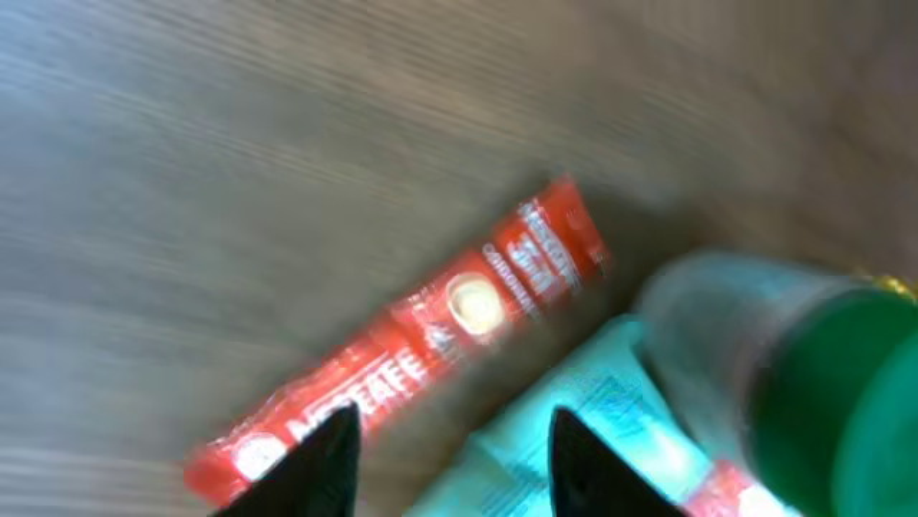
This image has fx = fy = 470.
Tell me the sideways offset of the green-lidded jar located at (782,342) relative to the end effector.
Answer: Right: 8.7 cm
What forward advance puts the fingertips level with the green-lidded jar located at (782,342)?
Answer: 3.1 cm
gripper axis vs the green ribbed lid located at (834,437): inside 5 cm? Write 1 for yes and 0 for no.
Answer: 0
Report the distance the green ribbed lid located at (834,437) lies ahead of the fingertips along the gripper's heading.
Answer: 0.8 cm
